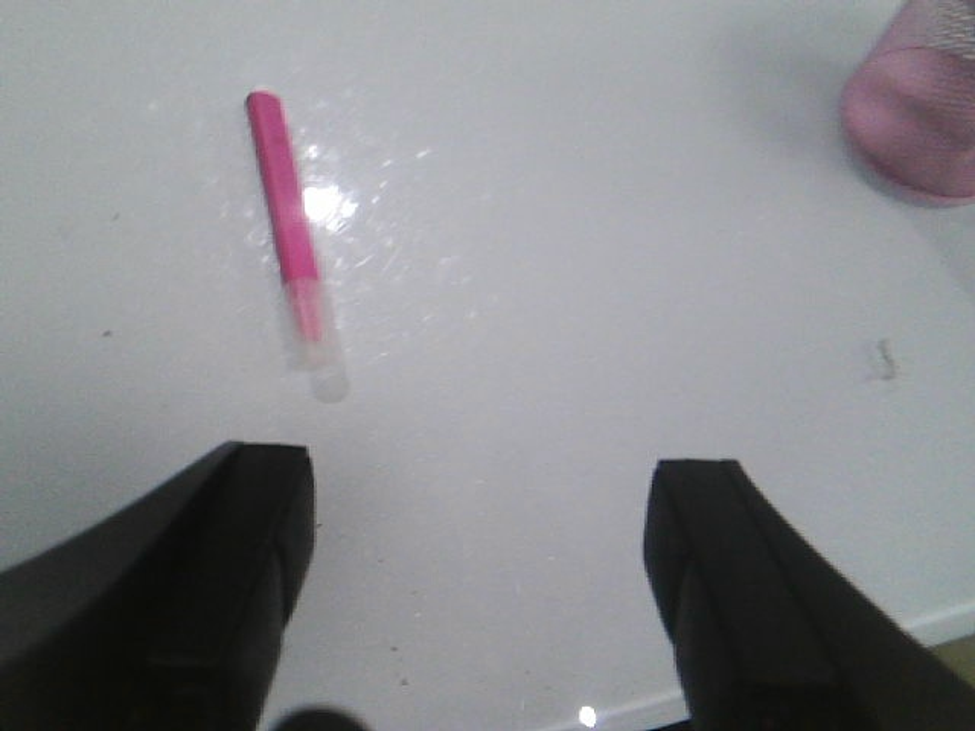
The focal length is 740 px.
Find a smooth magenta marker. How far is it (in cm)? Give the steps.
Position in the image: (265, 113)
Endpoints: (262, 91), (314, 343)
Apparent size = sqrt((314 - 262)**2 + (343 - 91)**2) = 257 px
True size ~ 11.6 cm
Depth = focal length * true size / apparent size = 740 * 11.6 / 257 = 33.4 cm
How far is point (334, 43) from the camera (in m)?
0.359
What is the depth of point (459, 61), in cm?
35.6
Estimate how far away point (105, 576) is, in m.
0.075
